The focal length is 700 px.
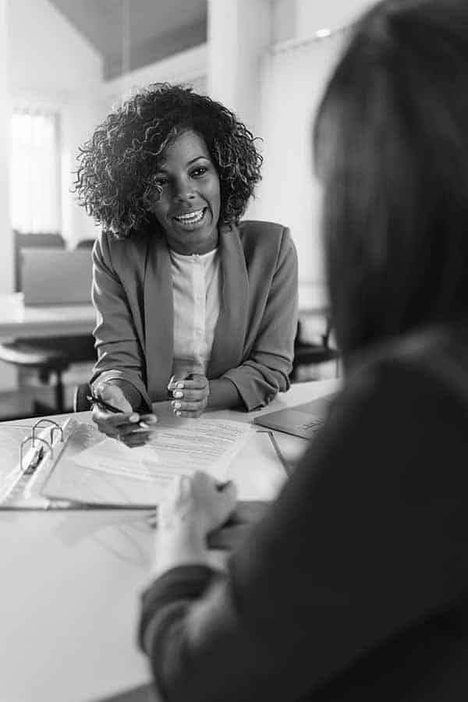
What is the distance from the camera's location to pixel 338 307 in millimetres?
488

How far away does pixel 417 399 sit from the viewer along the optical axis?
1.31 feet

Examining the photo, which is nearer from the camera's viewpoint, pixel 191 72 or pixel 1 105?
pixel 1 105

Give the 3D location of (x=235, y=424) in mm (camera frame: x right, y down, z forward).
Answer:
(2, 138, 1316)

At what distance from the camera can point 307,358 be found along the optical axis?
326 centimetres

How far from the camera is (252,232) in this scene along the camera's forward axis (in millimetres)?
1697

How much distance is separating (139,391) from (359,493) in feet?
3.56

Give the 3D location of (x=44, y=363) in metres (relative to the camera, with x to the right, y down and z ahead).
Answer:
(-0.84, 0.05, 3.10)

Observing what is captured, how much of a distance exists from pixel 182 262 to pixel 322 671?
129 centimetres

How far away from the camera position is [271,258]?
1.63m

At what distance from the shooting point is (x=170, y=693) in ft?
1.56

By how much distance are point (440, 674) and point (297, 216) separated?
4343mm

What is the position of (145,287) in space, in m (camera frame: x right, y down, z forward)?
(-0.20, -0.14, 1.57)

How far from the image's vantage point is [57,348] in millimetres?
3260

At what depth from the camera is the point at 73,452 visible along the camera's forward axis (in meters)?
1.14

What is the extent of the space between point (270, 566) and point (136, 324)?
1.18 meters

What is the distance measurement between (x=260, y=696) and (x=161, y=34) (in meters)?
5.90

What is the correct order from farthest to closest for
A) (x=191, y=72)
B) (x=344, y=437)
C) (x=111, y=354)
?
(x=191, y=72) > (x=111, y=354) > (x=344, y=437)

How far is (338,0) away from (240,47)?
30.3 inches

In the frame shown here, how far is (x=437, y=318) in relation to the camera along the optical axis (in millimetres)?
448

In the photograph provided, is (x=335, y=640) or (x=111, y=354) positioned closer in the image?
(x=335, y=640)

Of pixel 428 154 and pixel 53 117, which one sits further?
pixel 53 117

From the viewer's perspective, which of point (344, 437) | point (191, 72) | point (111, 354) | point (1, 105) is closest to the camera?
point (344, 437)
